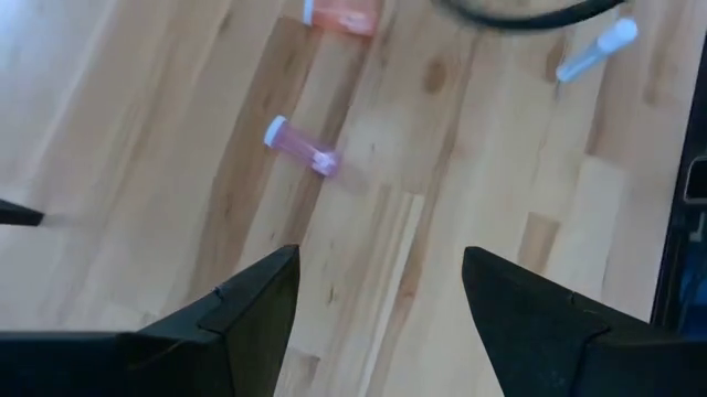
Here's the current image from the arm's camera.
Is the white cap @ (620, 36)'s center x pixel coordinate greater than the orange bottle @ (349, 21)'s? yes
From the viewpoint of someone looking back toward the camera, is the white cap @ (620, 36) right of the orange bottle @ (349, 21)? no
